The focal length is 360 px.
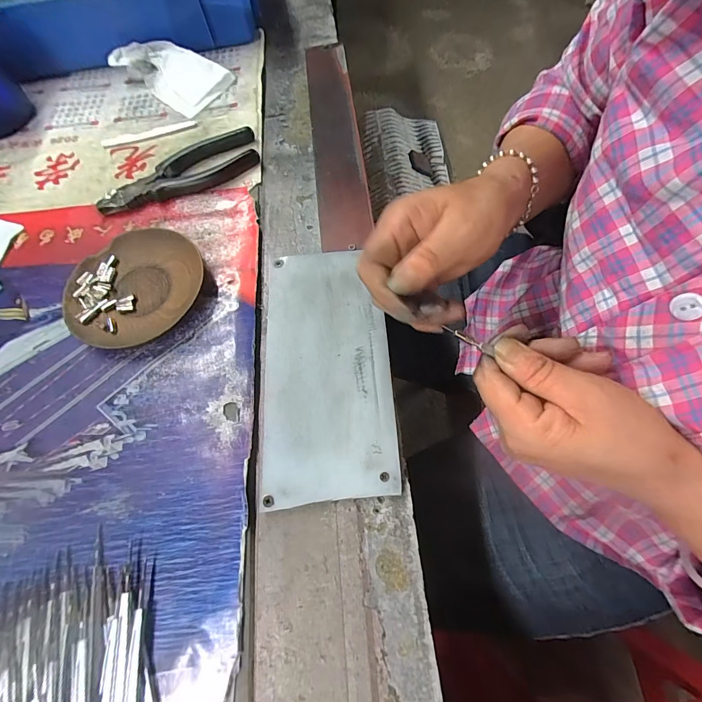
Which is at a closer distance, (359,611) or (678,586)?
(359,611)

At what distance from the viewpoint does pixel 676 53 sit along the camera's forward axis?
7.40 inches

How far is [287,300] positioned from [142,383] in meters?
0.13

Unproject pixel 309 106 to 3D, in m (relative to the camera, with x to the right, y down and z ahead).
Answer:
(-0.046, -0.272, 0.406)

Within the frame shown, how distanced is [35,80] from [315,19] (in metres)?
0.35

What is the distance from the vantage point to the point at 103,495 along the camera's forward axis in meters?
0.25

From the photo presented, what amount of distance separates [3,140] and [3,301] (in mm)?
226

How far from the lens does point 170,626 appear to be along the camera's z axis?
21.9 centimetres

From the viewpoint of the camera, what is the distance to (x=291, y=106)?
16.12 inches

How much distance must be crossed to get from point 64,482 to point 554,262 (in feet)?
1.44

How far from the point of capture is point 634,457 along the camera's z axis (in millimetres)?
184

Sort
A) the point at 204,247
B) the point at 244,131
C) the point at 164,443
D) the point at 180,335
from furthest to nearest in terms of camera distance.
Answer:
the point at 244,131 > the point at 204,247 > the point at 180,335 > the point at 164,443

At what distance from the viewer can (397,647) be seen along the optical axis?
20.9 centimetres

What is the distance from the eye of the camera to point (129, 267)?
1.057 feet

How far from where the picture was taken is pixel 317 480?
24.2 centimetres

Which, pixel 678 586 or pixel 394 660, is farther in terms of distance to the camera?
pixel 678 586

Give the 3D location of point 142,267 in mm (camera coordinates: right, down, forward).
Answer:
(-185, -74, 323)

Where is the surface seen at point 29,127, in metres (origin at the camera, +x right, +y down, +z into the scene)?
(-0.366, -0.255, 0.415)

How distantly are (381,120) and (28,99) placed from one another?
961 mm

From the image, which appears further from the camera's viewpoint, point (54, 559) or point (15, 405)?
point (15, 405)

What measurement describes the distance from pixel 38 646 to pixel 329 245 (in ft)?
1.09

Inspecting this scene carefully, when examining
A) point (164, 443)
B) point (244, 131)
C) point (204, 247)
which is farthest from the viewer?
point (244, 131)

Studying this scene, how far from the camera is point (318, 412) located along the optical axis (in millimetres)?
261
